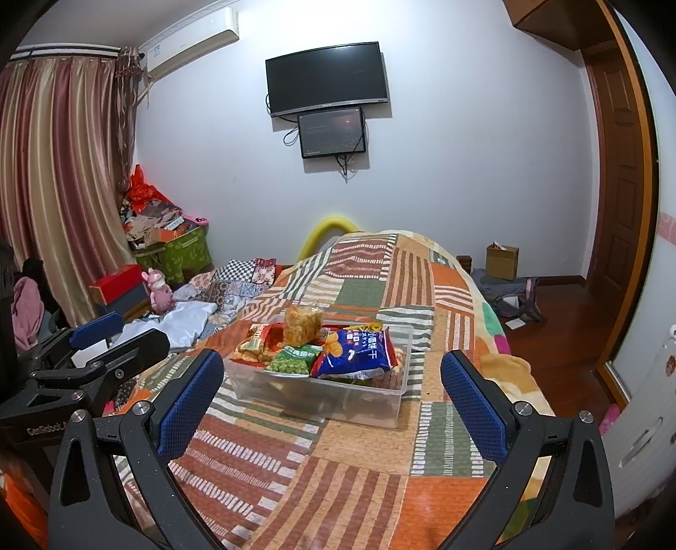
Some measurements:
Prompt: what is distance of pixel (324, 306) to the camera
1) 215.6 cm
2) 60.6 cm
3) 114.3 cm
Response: 2)

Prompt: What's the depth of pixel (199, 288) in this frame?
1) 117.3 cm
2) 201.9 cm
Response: 1)

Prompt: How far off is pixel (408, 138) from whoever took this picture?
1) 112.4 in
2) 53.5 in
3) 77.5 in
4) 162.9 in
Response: 2)

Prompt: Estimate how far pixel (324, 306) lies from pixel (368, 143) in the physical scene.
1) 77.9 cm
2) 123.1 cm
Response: 2)

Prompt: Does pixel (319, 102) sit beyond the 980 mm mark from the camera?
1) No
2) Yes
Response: 2)

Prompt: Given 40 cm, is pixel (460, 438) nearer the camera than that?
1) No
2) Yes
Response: 2)

